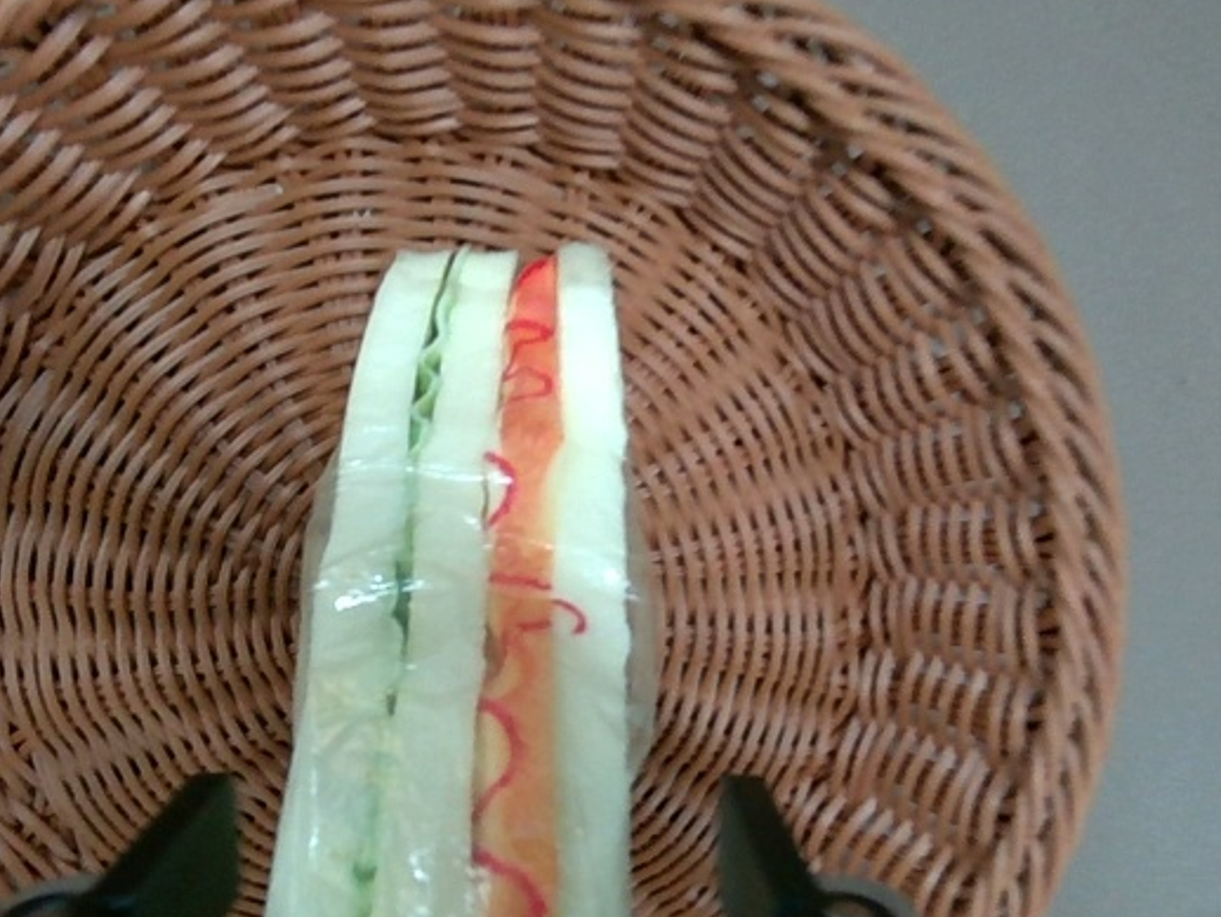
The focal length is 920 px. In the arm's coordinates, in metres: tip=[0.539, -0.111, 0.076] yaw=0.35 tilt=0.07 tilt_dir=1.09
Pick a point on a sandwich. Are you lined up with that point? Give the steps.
Sandwich: pixel (477, 708)
Spot straight below the gripper: (485, 799)
Offset right in the image ≈ 0.000 m
Offset up in the image ≈ 0.027 m
Image right, in the arm's axes = (cos(yaw), sin(yaw)) = (cos(0.35), sin(0.35)) = (0.939, 0.343)
Image up, in the arm's axes = (-sin(yaw), cos(yaw)) = (-0.343, 0.939)
Move = offset right × image right + offset up × image up = 0.000 × (0.939, 0.343) + 0.027 × (-0.343, 0.939) = (-0.009, 0.025) m
New position = tip + move = (0.539, -0.111) + (-0.009, 0.025) = (0.530, -0.086) m
Length of the move = √((-0.009)² + 0.025²) = 0.027 m
Lined up (within 0.02 m)? 0.027 ≥ 0.02, so no
